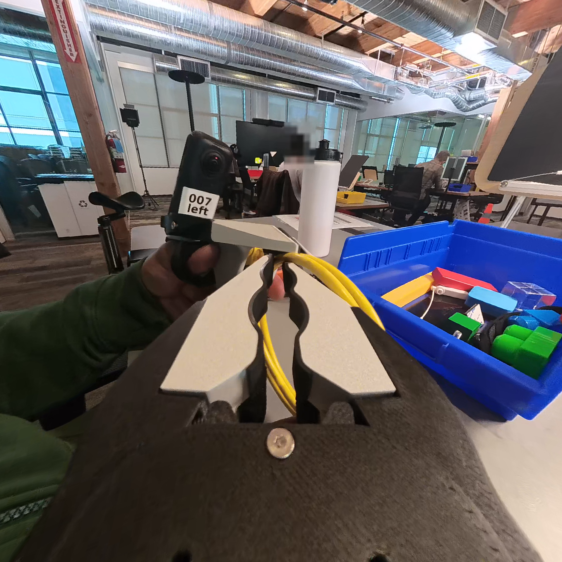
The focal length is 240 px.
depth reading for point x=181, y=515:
41 mm
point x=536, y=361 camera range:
219 mm
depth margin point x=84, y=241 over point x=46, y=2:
1330 mm
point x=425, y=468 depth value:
47 mm
